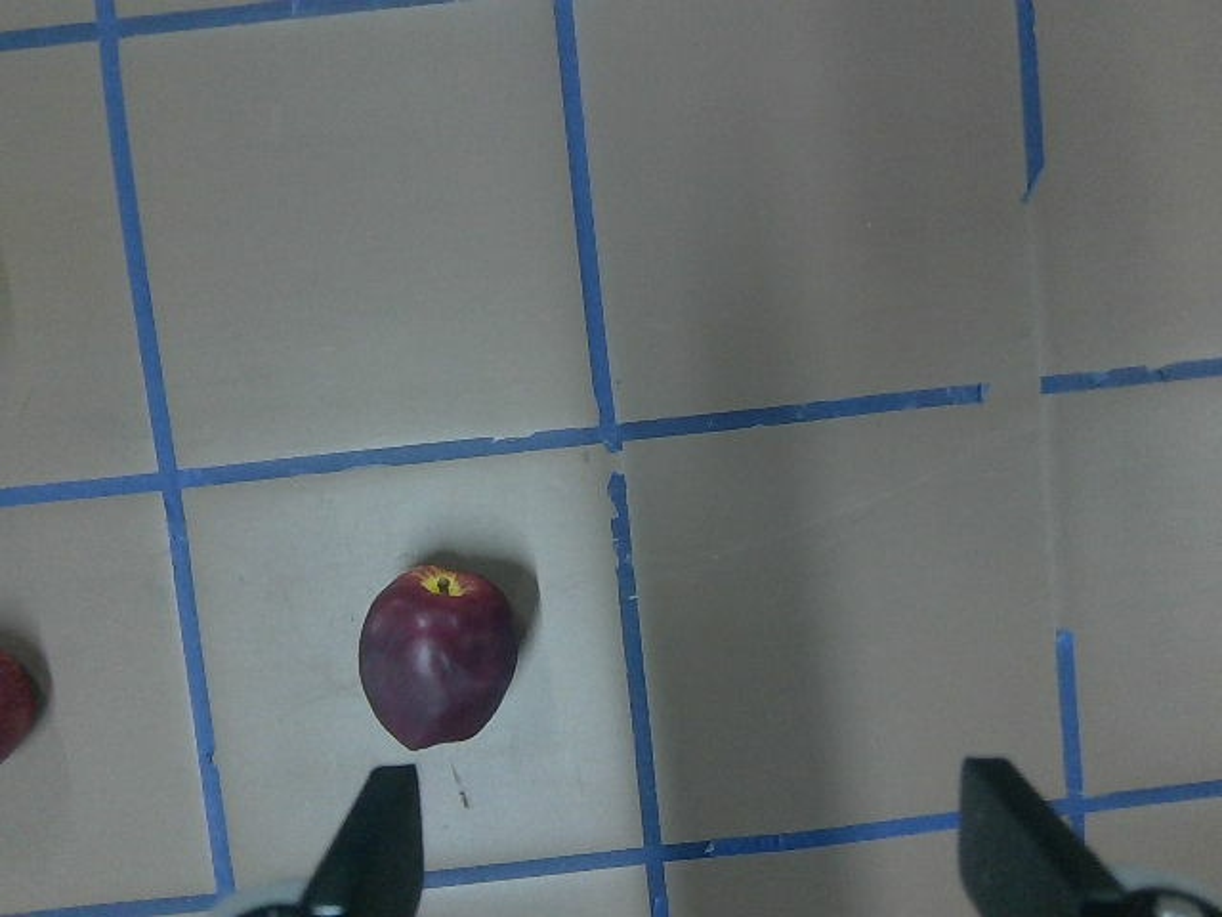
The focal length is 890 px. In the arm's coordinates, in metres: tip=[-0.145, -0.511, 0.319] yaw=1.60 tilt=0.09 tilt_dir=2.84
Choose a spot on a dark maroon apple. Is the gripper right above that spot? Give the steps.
Dark maroon apple: pixel (436, 656)
Where the gripper would land: (627, 548)
Error right in the picture ~ -0.093 m
Error up in the picture ~ -0.040 m
Picture right, in the arm's axes = (cos(yaw), sin(yaw)) = (cos(1.60), sin(1.60)) = (-0.029, 1.000)
Picture up, in the arm's axes = (-sin(yaw), cos(yaw)) = (-1.000, -0.029)
Move = error right * picture right + error up * picture up = -0.093 * (-0.029, 1.000) + (-0.040) * (-1.000, -0.029) = (0.043, -0.092) m
New position = tip + move = (-0.145, -0.511) + (0.043, -0.092) = (-0.102, -0.603) m
Length of the move = sqrt(0.043**2 + (-0.092)**2) = 0.102 m
Lined up (within 0.02 m)? 0.102 >= 0.02, so no
